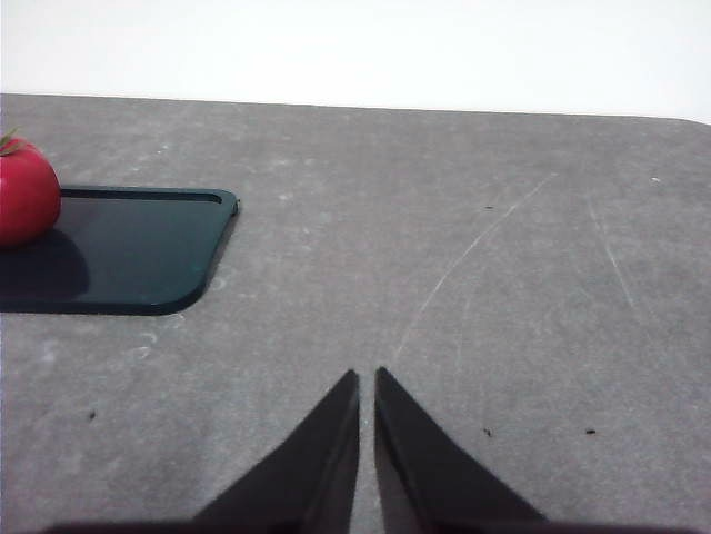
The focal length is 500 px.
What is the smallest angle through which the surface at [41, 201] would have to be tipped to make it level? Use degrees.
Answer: About 89 deg
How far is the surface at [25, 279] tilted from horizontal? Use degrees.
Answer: About 1 deg
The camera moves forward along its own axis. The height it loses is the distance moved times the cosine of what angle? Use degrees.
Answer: About 55 deg
